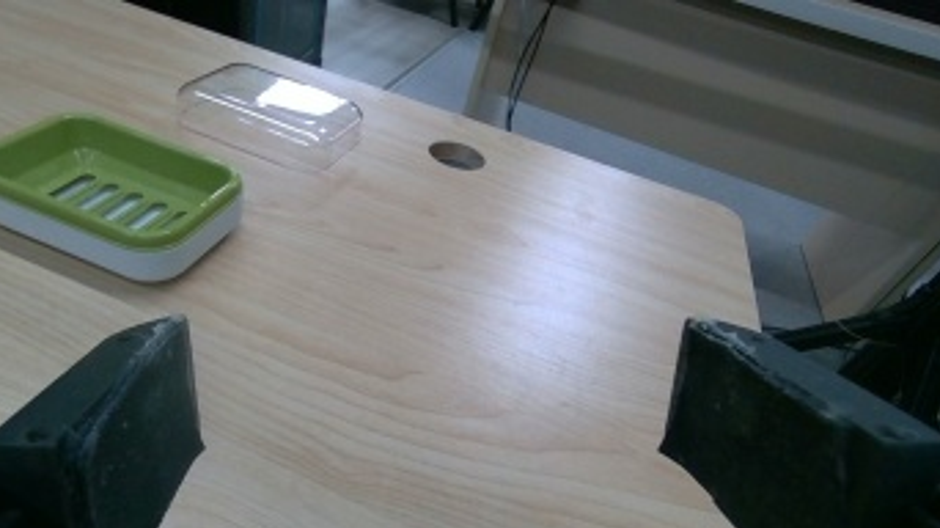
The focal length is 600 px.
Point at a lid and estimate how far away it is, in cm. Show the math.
Location: (265, 114)
Opposite edges: (184, 85), (352, 144)
Size in the image = √((352 − 184)² + (144 − 85)²) = 178 px
Physical size ≈ 13.3 cm
Depth = focal length × physical size ÷ size in the image = 600 × 13.3 ÷ 178 = 44.8 cm
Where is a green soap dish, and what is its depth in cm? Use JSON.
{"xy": [119, 199], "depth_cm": 35.7}
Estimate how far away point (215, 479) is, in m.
0.24
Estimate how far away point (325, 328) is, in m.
0.32
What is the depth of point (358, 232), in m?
0.40
